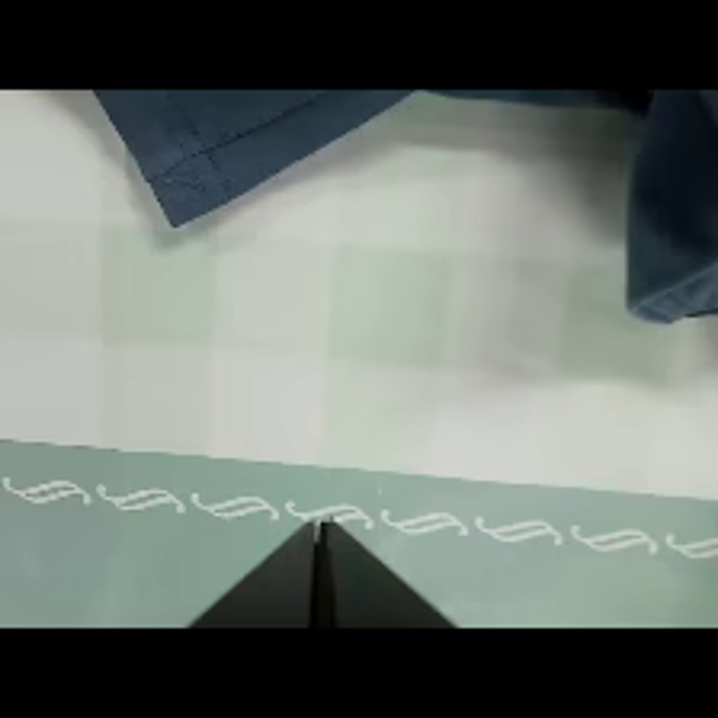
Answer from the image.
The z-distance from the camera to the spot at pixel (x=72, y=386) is 27.8 centimeters.
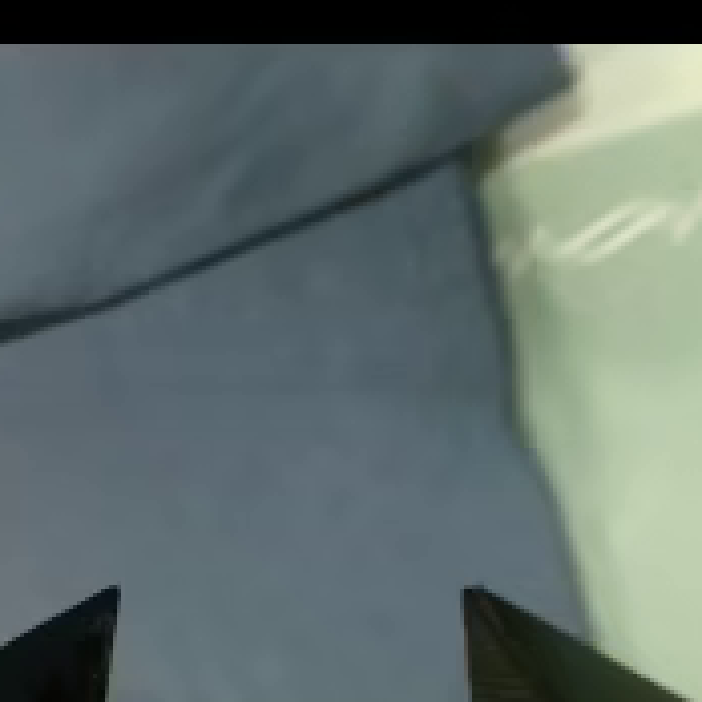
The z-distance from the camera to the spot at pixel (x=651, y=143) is 19.9 centimeters.
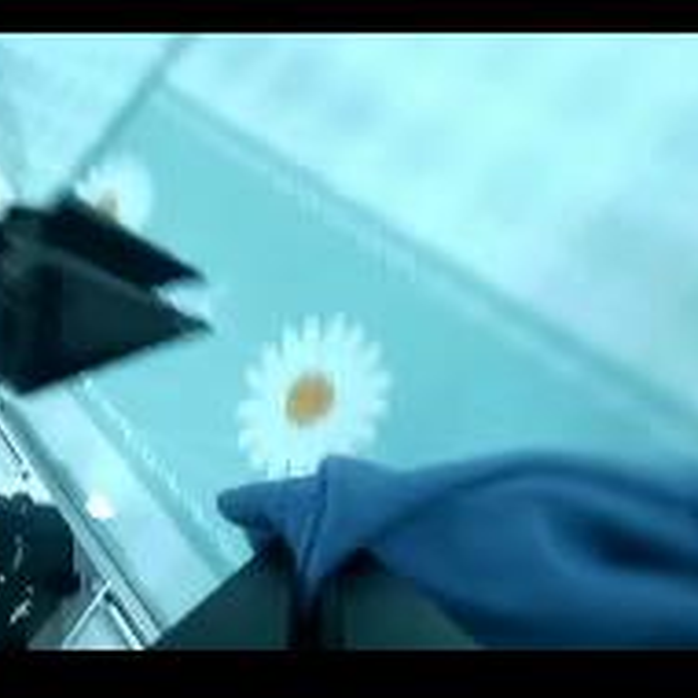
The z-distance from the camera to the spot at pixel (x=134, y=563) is 58.7 centimeters.
